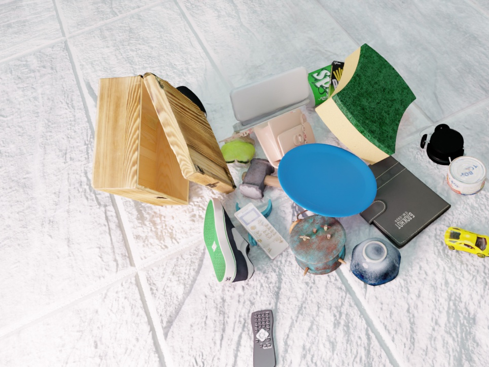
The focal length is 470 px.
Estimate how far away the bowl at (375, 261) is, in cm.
98.1
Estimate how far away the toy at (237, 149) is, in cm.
120.8
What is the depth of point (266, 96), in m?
1.131
